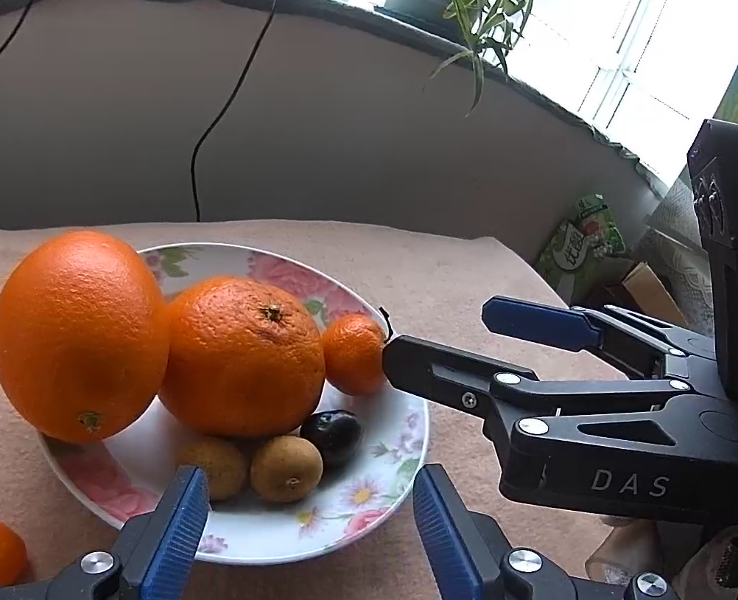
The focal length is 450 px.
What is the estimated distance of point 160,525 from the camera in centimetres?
7.9

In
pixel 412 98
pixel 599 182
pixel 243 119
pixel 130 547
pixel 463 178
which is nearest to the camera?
pixel 130 547

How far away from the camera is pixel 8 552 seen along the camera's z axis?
9.7 centimetres

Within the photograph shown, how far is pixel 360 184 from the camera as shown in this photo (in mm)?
553

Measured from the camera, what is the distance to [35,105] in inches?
11.62

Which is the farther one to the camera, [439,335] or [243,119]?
[243,119]

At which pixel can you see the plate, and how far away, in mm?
(247, 549), 127 mm

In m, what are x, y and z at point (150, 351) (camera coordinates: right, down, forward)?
(-0.067, 0.015, 0.128)

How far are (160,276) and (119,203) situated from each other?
0.243m

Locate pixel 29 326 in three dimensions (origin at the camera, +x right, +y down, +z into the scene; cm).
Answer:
(-9.6, 0.5, 10.3)

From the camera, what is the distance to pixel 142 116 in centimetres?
36.3

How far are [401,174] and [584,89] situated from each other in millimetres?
1728

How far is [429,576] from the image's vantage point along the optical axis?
0.169m

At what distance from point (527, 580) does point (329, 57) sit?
475 mm

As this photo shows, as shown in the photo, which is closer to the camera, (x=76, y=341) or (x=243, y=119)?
(x=76, y=341)

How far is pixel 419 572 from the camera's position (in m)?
0.169

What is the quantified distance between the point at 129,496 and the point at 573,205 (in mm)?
891

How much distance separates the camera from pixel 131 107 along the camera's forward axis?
0.351 metres
